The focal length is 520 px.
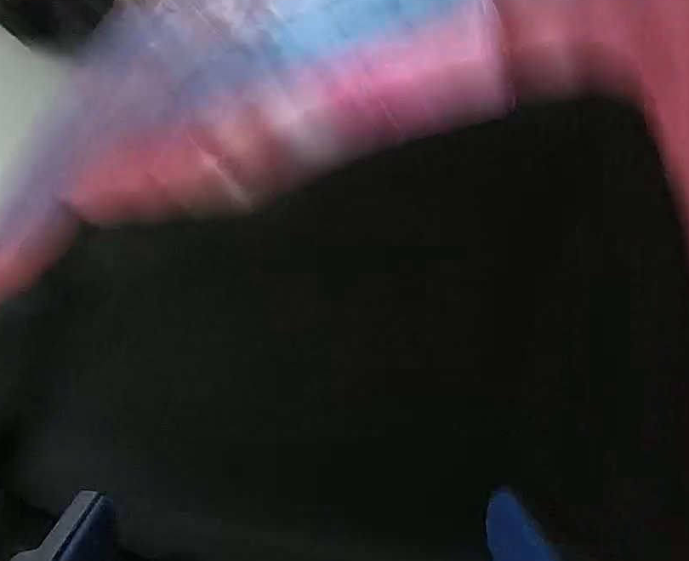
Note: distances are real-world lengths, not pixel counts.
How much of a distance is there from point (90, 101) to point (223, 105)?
1.376ft

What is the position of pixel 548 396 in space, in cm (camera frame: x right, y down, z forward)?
(5.4, 2.9, 12.9)

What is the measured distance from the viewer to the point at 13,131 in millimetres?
2012

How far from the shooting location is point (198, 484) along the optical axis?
174 mm

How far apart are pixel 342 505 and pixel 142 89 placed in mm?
497

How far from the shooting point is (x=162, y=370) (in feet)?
0.700

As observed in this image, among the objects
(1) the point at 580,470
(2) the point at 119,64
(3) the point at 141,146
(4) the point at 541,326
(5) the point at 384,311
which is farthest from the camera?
(2) the point at 119,64

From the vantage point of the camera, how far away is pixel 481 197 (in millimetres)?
166

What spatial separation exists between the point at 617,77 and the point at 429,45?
10.8 cm

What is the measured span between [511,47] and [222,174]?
6.85 inches

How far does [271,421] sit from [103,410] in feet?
0.340

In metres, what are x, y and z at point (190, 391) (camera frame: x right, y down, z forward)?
(-0.060, 0.043, 0.198)

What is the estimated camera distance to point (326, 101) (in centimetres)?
27.4

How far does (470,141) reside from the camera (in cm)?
18.2

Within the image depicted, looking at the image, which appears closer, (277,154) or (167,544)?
(167,544)

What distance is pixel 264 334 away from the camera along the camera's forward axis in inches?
7.58

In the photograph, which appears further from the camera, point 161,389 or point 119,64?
point 119,64

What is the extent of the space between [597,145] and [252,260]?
141 mm

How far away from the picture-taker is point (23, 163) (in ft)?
2.461

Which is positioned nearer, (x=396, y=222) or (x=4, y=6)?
(x=396, y=222)

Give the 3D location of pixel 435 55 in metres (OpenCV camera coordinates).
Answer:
(0.046, -0.112, 0.243)

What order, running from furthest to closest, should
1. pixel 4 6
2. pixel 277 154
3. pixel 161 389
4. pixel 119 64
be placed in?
pixel 4 6 > pixel 119 64 > pixel 277 154 > pixel 161 389

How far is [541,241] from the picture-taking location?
0.494 ft
